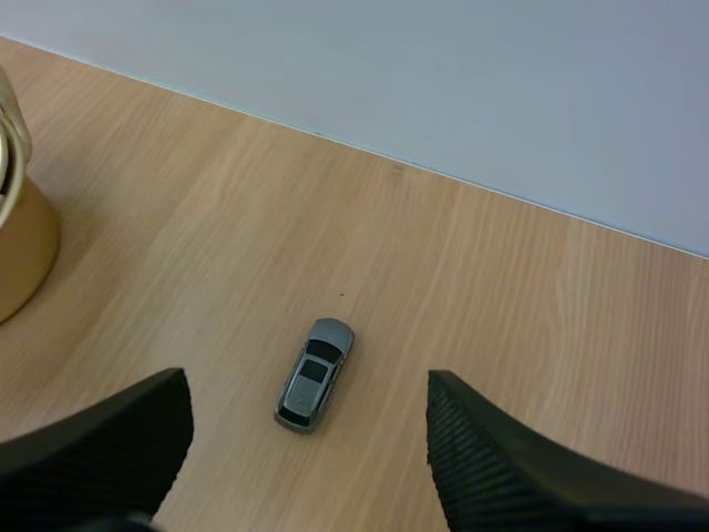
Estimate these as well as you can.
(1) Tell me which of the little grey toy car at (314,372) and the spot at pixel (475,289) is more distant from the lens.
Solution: the spot at pixel (475,289)
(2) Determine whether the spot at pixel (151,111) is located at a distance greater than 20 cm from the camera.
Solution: yep
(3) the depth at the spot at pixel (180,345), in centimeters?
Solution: 26.7 cm
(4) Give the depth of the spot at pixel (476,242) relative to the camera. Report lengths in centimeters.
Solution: 30.1 cm
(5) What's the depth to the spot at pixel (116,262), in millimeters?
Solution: 293 mm
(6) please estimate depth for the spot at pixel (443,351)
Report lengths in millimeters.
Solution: 266 mm
